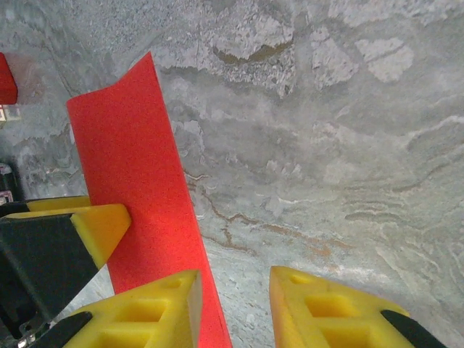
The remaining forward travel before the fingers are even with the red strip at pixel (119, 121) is 4.7 inches.
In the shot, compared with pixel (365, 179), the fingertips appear lower.
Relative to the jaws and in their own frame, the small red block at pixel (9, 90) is 10.8 inches to the left, 0.7 inches up and 11.2 inches forward.
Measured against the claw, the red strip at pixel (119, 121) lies left.
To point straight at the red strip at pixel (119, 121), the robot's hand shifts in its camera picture up.
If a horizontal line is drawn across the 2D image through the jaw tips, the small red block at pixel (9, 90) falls above it.
